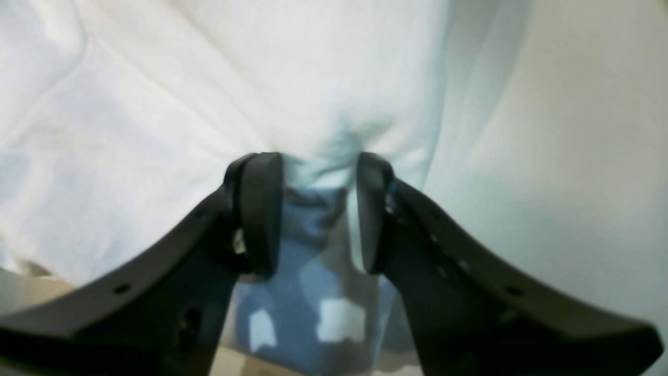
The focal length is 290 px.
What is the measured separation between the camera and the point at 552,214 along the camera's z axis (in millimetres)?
148

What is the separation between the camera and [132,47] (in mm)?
125

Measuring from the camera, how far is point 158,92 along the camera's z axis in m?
0.13

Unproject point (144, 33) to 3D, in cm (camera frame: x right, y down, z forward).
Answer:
(-8.1, -6.6, 12.2)

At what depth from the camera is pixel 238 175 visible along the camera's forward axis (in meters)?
0.09

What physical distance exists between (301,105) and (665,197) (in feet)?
0.61

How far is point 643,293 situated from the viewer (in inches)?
5.68

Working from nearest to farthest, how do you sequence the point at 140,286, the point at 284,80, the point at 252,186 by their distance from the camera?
the point at 140,286 < the point at 252,186 < the point at 284,80

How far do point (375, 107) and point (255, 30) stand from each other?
0.06 metres

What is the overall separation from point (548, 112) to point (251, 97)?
0.482 ft

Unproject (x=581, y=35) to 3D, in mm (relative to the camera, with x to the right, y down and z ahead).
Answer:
(126, -77, 143)

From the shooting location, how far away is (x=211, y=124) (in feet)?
0.42

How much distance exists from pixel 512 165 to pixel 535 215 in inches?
1.13

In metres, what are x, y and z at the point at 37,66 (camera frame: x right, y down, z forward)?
(-0.136, -0.056, 0.129)

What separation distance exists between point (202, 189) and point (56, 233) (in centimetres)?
7.0

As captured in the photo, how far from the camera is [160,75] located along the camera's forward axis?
127 mm

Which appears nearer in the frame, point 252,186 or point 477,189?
point 252,186

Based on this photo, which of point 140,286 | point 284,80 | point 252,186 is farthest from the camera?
point 284,80

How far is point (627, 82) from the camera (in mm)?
142

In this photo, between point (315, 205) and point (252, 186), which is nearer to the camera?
point (252, 186)

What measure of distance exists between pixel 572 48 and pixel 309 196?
0.502 ft

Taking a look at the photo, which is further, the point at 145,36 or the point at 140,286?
the point at 145,36

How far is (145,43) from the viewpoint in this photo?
123 mm
